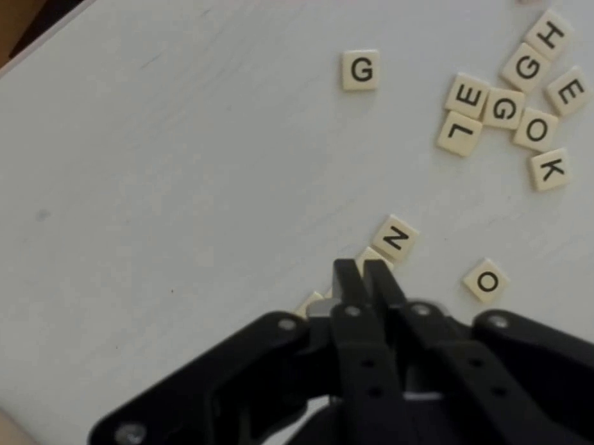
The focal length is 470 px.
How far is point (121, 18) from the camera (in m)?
0.23
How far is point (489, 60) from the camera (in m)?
0.24
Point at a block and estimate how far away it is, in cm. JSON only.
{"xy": [458, 136], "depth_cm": 24.2}
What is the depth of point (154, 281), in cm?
25.7
